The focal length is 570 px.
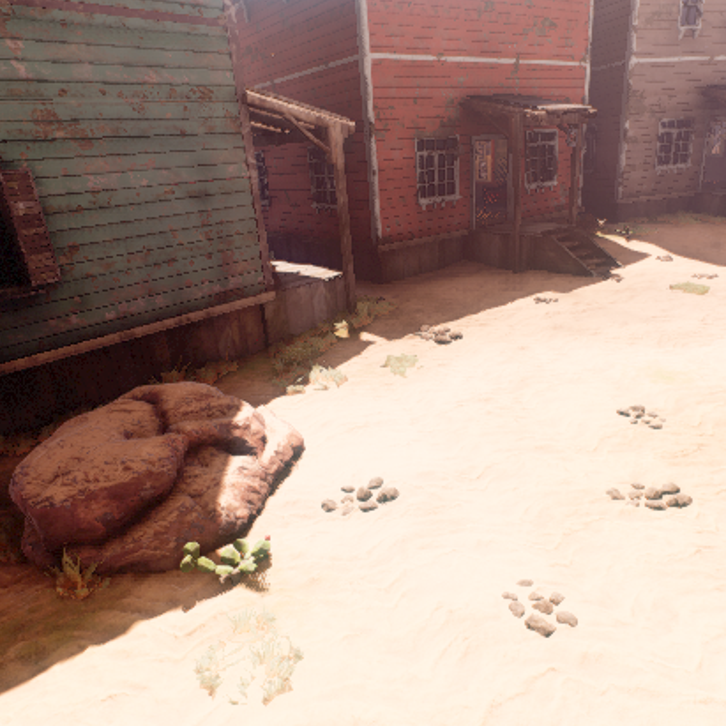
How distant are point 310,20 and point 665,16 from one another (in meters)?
11.1

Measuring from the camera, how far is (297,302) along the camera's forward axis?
1045 centimetres

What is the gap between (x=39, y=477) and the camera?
15.7 ft

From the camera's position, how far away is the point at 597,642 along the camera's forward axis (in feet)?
11.1

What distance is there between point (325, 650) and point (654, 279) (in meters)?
11.6

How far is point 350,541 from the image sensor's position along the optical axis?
4841 millimetres

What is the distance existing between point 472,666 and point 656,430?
4.24m

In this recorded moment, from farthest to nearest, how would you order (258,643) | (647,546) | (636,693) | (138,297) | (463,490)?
1. (138,297)
2. (463,490)
3. (647,546)
4. (258,643)
5. (636,693)

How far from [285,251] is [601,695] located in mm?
16221

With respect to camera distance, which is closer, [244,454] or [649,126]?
[244,454]

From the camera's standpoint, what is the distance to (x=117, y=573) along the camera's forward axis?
4.58m

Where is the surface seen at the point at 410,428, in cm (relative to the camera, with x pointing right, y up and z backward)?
(60, -82, -689)

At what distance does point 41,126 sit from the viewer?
714 centimetres

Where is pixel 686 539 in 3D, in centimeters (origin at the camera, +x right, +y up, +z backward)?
(263, -144, -445)

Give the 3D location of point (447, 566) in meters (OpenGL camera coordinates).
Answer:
(0.67, -1.59, -4.34)

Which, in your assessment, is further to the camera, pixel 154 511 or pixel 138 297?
pixel 138 297

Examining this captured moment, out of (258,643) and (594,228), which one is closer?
(258,643)

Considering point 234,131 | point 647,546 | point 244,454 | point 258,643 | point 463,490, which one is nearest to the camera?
point 258,643

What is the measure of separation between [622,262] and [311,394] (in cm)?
986

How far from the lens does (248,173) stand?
30.4ft

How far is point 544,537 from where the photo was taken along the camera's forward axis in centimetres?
460

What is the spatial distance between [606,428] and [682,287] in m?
6.51

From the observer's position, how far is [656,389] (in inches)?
286
